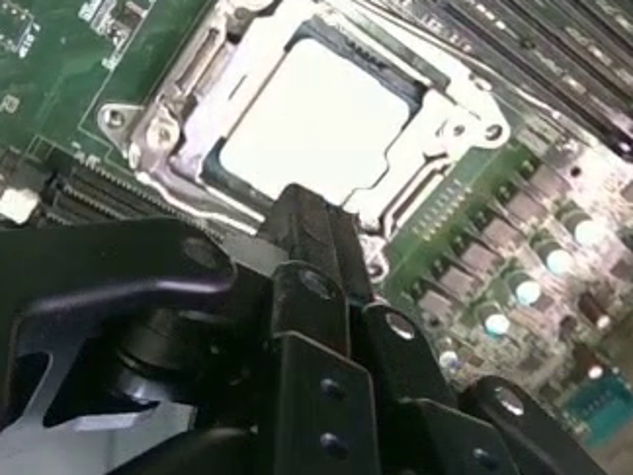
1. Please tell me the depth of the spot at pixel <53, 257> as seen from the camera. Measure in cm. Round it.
Depth: 9 cm.
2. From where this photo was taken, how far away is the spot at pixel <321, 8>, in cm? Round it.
The camera is 21 cm from the spot at pixel <321, 8>.
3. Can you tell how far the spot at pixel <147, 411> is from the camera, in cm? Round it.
The spot at pixel <147, 411> sits about 11 cm away.
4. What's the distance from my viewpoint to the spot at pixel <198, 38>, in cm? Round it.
Approximately 20 cm.
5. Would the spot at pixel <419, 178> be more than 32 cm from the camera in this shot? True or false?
False.
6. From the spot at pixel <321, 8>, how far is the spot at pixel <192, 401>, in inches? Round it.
The distance is about 5 in.
